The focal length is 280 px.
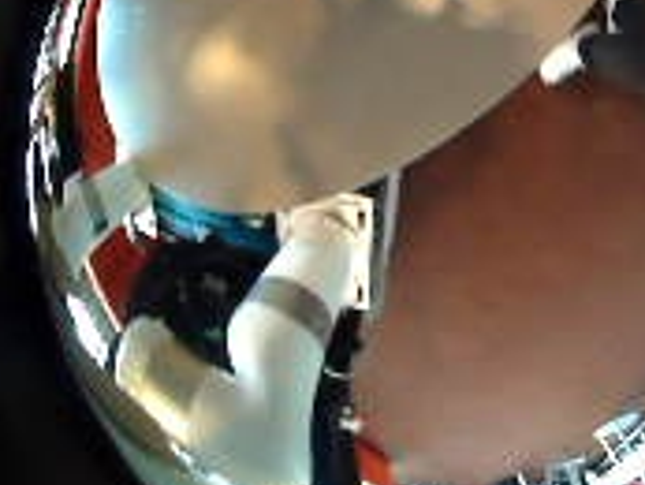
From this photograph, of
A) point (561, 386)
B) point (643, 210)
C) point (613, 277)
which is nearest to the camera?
point (643, 210)

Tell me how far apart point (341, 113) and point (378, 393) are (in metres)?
2.124

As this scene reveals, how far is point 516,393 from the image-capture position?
66.84 inches

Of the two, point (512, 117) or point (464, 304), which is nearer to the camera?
point (512, 117)

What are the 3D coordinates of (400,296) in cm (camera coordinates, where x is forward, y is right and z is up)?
(145.2, 36.1, -27.2)

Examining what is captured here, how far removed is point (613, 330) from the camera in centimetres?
115.5

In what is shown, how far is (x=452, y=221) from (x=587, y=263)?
0.746m

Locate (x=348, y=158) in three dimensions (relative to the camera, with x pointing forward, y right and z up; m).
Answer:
(0.279, 0.021, 0.078)

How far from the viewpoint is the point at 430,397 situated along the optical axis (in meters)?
1.903

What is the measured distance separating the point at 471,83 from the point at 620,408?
3525 mm

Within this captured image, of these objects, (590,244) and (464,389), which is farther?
(464,389)

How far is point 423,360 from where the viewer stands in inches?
65.93

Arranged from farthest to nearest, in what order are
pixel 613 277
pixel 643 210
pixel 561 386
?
pixel 561 386, pixel 613 277, pixel 643 210

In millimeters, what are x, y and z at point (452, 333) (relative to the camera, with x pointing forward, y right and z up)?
(1481, 633, -525)

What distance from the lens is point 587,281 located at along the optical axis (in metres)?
1.034

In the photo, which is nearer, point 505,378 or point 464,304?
point 464,304

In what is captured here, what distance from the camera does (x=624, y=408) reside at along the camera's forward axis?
66.36 inches

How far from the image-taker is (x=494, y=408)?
6.125 ft

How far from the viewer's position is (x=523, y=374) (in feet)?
5.106

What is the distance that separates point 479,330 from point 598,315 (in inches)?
29.19

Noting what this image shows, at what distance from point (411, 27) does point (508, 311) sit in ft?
4.910

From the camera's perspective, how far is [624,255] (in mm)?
872

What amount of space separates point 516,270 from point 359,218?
43.87 inches
